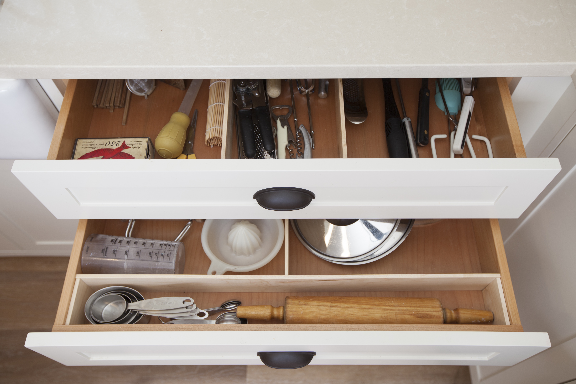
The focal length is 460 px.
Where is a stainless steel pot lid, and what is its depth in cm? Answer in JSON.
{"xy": [344, 236], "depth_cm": 79.8}
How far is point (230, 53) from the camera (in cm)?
63.3
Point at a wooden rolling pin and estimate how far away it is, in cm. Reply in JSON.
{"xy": [364, 311], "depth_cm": 69.6}
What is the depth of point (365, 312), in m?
0.696
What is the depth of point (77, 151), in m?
0.767
